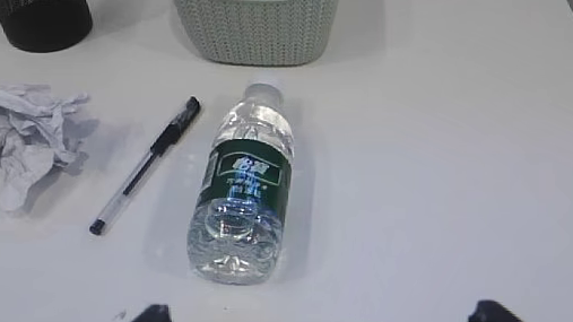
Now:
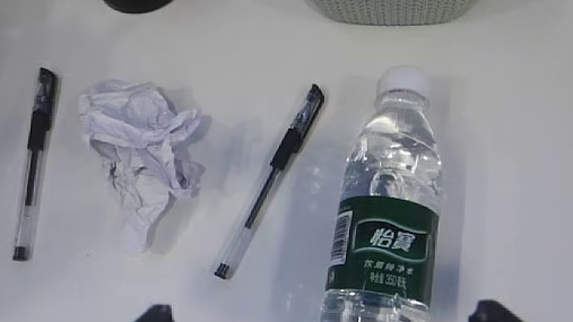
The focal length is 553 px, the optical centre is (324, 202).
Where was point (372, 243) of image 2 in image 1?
[234, 167]
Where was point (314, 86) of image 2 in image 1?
[192, 98]
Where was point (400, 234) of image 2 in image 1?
[257, 162]
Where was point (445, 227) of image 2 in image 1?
[298, 195]
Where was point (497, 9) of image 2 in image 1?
[336, 60]
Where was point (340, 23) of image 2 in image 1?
[216, 64]
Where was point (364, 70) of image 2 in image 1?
[234, 93]
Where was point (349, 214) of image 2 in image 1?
[216, 155]
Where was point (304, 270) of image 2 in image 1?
[176, 226]
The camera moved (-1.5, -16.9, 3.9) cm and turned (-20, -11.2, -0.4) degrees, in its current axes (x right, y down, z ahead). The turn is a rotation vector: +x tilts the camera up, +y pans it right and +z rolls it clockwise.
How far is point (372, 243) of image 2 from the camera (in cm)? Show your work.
In image 1: (234, 167)
Lens distortion: small
Without the rotation = (234, 167) rotated by (20, 11.2, 0.4) degrees = (342, -39)
Parallax in y = -39 - 243 = -282 px
Pixels from centre = -39 - 202 = -241 px
Depth = (focal length × move down - pixels from centre × move ahead) / parallax = (553 × (-16.9) - (-241) × 3.9) / (-282) = (-9345.7 - (-939.9)) / (-282) = -8405.8 / (-282) = 29.8 cm
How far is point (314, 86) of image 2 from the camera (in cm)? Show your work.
In image 1: (192, 98)
Lens distortion: small
Without the rotation = (192, 98) rotated by (20, 11.2, 0.4) degrees = (295, -120)
Parallax in y = -120 - 86 = -206 px
Pixels from centre = -120 - 202 = -322 px
Depth = (focal length × move down - pixels from centre × move ahead) / parallax = (553 × (-16.9) - (-322) × 3.9) / (-206) = (-9345.7 - (-1255.8)) / (-206) = -8089.9 / (-206) = 39.3 cm
